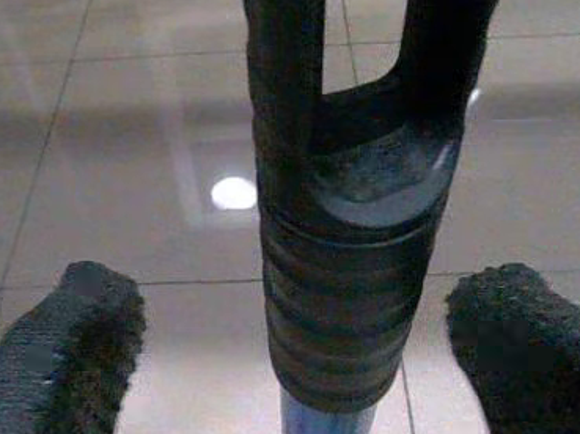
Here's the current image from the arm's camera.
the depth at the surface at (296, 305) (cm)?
9.0 cm
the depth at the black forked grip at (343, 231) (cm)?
7.6 cm
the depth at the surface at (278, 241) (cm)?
8.1 cm
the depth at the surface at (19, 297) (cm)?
88.3 cm
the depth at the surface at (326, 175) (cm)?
7.2 cm
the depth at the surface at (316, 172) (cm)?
7.2 cm
